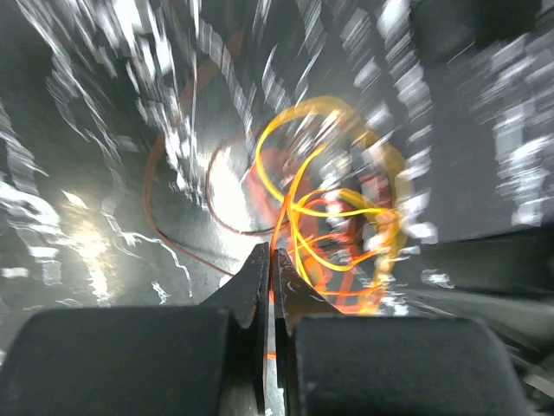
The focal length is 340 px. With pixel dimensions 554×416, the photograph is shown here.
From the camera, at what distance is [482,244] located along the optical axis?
23.0 centimetres

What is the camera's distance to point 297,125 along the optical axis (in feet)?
0.790

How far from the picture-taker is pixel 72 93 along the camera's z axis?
19.5 cm

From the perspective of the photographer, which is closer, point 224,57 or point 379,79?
point 224,57

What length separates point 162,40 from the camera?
203 millimetres

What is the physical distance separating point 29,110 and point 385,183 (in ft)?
0.810

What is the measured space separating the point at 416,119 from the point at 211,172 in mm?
169

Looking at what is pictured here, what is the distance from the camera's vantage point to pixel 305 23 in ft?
0.744

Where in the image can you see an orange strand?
[278, 227]

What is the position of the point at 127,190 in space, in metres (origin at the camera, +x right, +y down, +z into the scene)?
(-0.097, -0.013, 0.216)

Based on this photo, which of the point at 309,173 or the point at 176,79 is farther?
the point at 309,173

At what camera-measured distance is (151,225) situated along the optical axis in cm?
22.5

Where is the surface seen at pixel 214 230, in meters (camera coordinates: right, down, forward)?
(-0.045, 0.013, 0.239)

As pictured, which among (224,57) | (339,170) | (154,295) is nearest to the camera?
(224,57)

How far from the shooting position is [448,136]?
11.18 inches

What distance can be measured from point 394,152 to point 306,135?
0.254 ft

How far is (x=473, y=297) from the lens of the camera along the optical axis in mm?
186

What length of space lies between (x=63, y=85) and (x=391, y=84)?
0.727 feet
